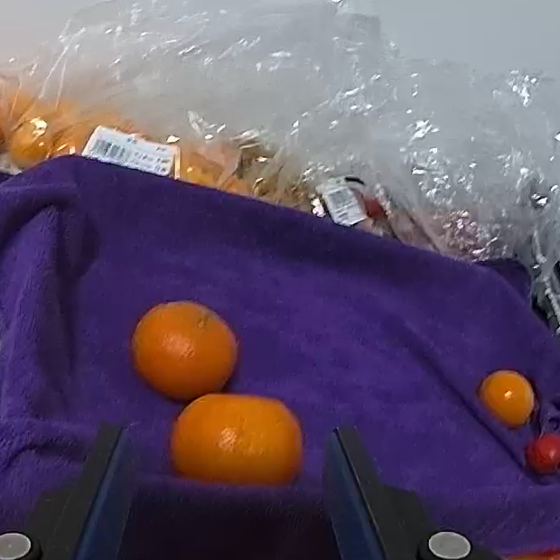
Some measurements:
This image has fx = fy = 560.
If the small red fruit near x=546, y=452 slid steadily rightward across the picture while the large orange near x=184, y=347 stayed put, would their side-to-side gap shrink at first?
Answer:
No
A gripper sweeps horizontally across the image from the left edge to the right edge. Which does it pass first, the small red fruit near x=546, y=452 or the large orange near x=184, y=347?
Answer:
The large orange
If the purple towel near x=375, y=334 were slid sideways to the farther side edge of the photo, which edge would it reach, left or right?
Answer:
Left
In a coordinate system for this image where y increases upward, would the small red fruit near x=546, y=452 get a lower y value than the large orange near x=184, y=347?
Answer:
Yes
